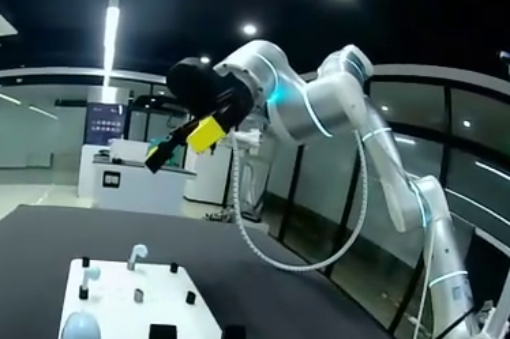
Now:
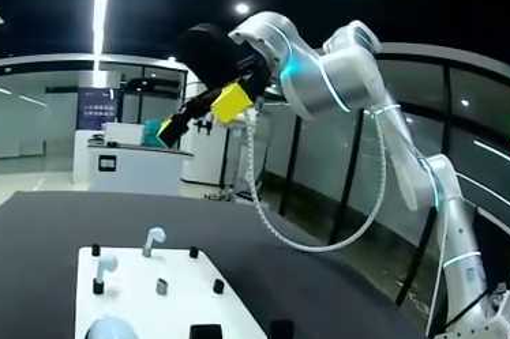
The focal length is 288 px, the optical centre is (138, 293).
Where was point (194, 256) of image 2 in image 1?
[174, 271]
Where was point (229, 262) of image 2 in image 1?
[208, 277]
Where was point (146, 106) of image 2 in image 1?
[153, 124]
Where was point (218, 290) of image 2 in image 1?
[190, 301]
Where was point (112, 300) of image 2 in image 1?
[94, 304]
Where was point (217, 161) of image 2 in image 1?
[221, 180]
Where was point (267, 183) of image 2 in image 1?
[269, 204]
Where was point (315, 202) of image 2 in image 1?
[316, 223]
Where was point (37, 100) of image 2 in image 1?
[47, 111]
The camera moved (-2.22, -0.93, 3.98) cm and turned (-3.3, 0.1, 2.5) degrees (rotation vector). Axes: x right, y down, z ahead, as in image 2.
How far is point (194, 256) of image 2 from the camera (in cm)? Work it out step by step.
Same point in image 1: (174, 271)
Lens distortion: small
Without the rotation = (174, 271) rotated by (3.3, -0.1, -2.5) degrees = (172, 253)
Disparity in x = 172 - 194 = -22 px
Pixels from centre = 172 - 138 = 34 px
Depth = (focal length * move right - pixels from centre * move ahead) / disparity = (288 * (-2.22) - 34 * 3.98) / (-22) = (-639.36 - 135.32) / (-22) = -774.68 / (-22) = 35.2 cm
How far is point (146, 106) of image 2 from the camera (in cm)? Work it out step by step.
Same point in image 1: (153, 124)
Lens distortion: too large to triangulate
Estimated depth ~ 419.7 cm
